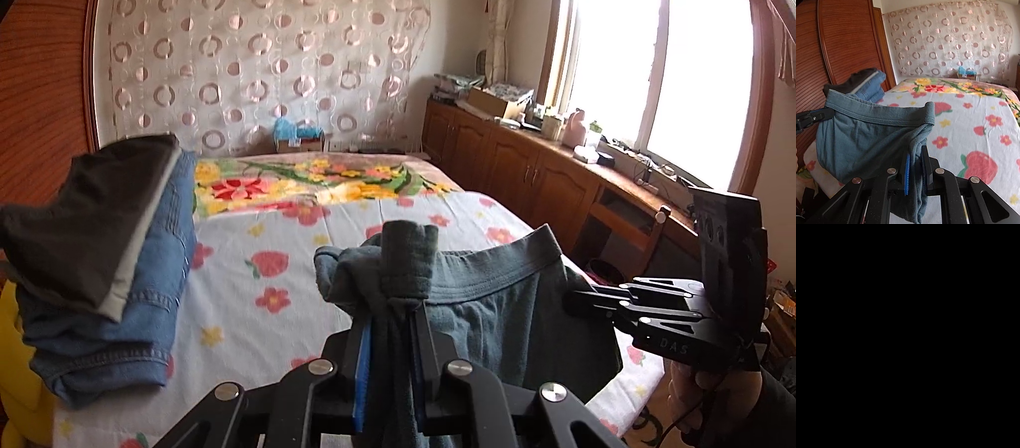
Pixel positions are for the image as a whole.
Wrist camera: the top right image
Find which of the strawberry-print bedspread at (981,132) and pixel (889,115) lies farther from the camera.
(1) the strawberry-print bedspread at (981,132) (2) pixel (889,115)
1
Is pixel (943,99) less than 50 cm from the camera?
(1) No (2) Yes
2
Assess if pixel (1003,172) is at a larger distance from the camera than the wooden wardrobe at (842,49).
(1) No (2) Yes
1
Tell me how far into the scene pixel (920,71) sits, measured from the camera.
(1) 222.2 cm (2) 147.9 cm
1
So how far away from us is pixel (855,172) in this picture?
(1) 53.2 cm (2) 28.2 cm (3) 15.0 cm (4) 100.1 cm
3
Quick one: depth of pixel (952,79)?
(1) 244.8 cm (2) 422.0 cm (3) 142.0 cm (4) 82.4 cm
3
